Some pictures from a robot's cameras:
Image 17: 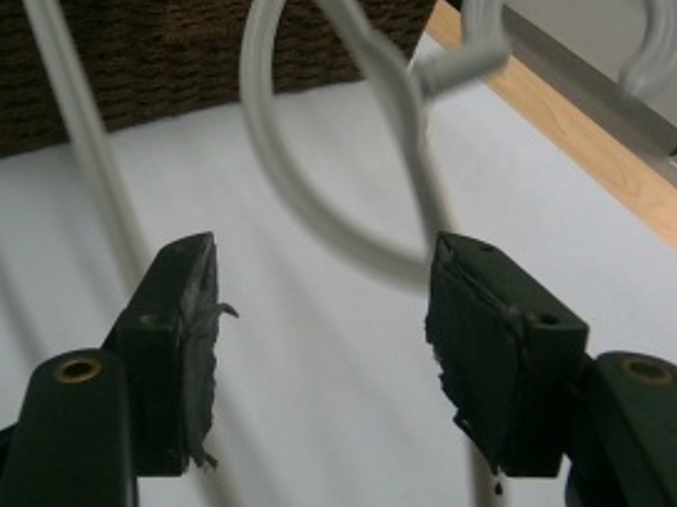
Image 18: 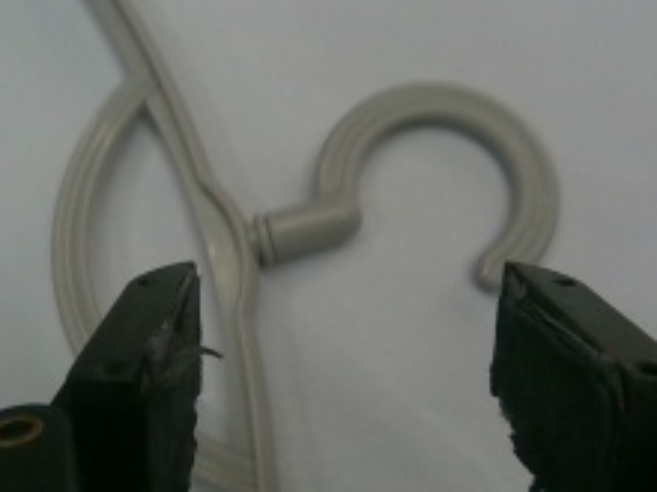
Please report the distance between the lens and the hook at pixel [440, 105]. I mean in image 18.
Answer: 0.185 meters.
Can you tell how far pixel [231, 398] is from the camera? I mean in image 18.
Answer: 0.164 meters.
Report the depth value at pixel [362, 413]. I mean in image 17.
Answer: 0.284 meters.
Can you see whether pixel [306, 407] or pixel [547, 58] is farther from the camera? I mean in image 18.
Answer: Pixel [547, 58].
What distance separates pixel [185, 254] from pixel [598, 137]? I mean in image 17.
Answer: 0.524 meters.
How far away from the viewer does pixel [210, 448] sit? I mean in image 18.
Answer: 0.156 meters.
